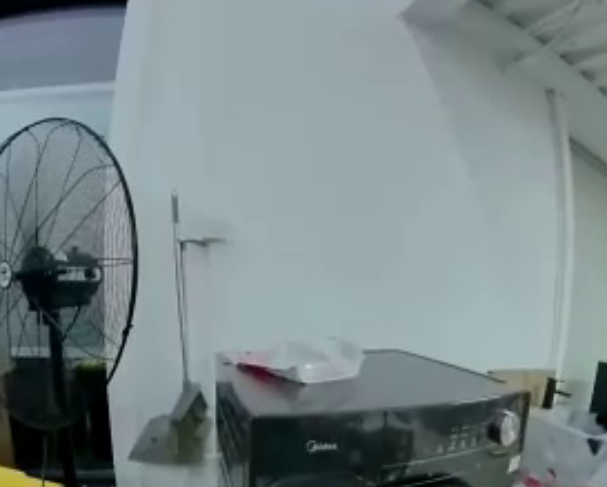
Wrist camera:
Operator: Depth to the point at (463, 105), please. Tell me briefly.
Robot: Close to 1.71 metres.
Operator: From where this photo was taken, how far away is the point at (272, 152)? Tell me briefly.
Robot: Roughly 1.30 metres from the viewpoint.
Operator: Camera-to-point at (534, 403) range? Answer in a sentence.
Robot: It's roughly 1.63 metres from the lens.
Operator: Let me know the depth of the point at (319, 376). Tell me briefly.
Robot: Somewhere near 0.60 metres.
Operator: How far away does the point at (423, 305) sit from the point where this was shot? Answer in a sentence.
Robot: Its depth is about 1.45 metres.
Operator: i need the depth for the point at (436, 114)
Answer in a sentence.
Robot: The depth is 1.63 metres.
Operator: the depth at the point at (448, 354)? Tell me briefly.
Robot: 1.48 metres or so.
